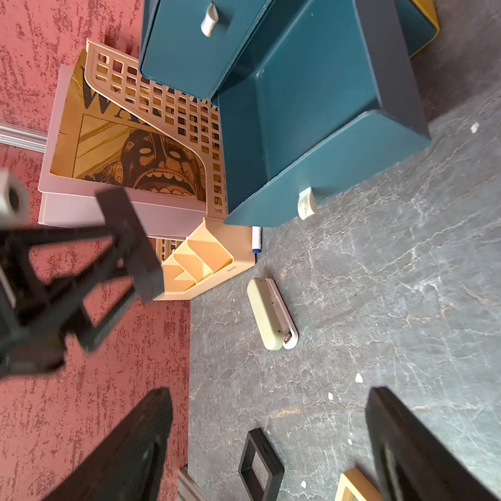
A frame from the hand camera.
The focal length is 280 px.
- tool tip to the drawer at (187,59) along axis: 25.8 cm
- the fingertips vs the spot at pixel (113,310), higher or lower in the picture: Lower
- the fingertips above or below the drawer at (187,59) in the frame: Below
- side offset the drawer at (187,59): Left by 7.8 cm
